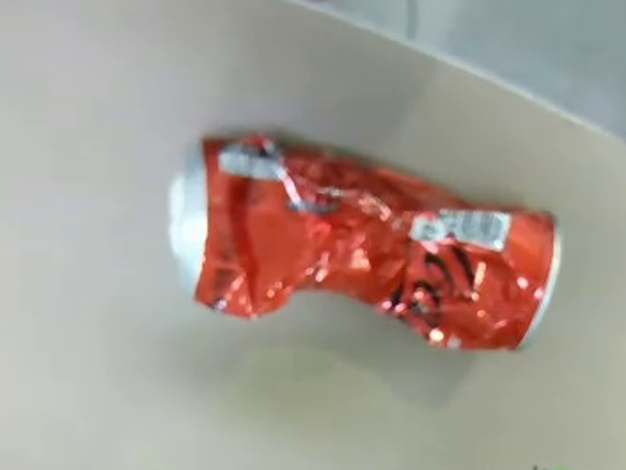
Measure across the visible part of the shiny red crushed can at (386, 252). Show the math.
Physical size ~ 12.2 cm
Edge pixels: (169, 209), (553, 286)
Apparent size = sqrt((553 - 169)**2 + (286 - 209)**2) = 392 px
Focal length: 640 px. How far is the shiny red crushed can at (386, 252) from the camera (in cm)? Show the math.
Depth = focal length * physical size / apparent size = 640 * 12.2 / 392 = 19.9 cm
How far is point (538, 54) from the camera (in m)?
1.069
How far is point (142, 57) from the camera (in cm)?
21.9
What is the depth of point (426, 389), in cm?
25.3
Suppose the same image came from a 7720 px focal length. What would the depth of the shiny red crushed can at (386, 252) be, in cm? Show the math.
Depth = focal length * physical size / apparent size = 7720 * 12.2 / 392 = 240.3 cm
